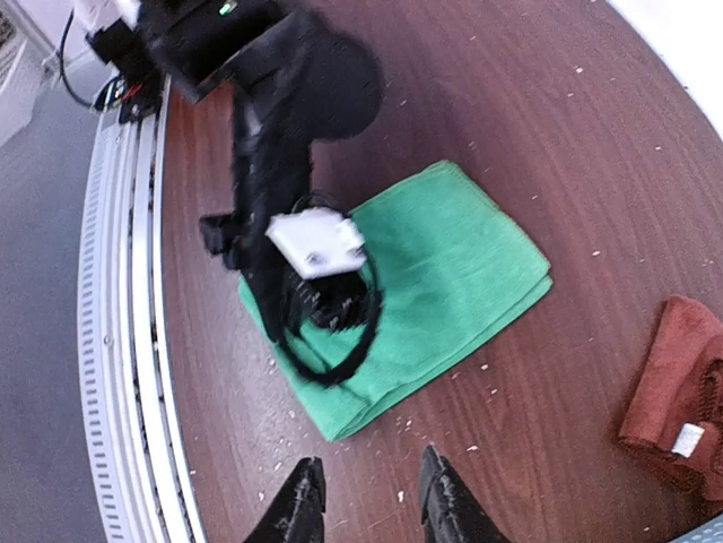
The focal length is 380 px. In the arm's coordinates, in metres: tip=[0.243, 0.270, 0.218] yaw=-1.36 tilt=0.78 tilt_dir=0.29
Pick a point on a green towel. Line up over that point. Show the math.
Green towel: at (460, 270)
Going straight down, the gripper lands at: (394, 431)
Gap right in the picture: about 0.058 m
Gap up in the picture: about 0.125 m
Picture right, in the arm's axes = (cos(yaw), sin(yaw)) = (cos(-1.36), sin(-1.36)) = (0.209, -0.978)
Picture up, in the arm's axes = (-sin(yaw), cos(yaw)) = (0.978, 0.209)
Move = gap right * picture right + gap up * picture up = 0.058 * (0.209, -0.978) + 0.125 * (0.978, 0.209) = (0.134, -0.031) m
Target = tip + move = (0.243, 0.270) + (0.134, -0.031) = (0.377, 0.239) m
Length of the move = sqrt(0.134^2 + (-0.031)^2) = 0.138 m
Lined up before the move (within 0.02 m)? 0.138 >= 0.02, so no
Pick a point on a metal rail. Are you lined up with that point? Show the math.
Metal rail: at (139, 466)
Going straight down, the gripper lands at: (394, 431)
Gap right in the picture: about -0.242 m
Gap up in the picture: about -0.051 m
Picture right, in the arm's axes = (cos(yaw), sin(yaw)) = (cos(-1.36), sin(-1.36)) = (0.209, -0.978)
Picture up, in the arm's axes = (-sin(yaw), cos(yaw)) = (0.978, 0.209)
Move = gap right * picture right + gap up * picture up = -0.242 * (0.209, -0.978) + (-0.051) * (0.978, 0.209) = (-0.100, 0.226) m
Target = tip + move = (0.243, 0.270) + (-0.100, 0.226) = (0.143, 0.496) m
Length of the move = sqrt((-0.100)^2 + 0.226^2) = 0.247 m
Lined up (within 0.02 m)? 0.247 >= 0.02, so no
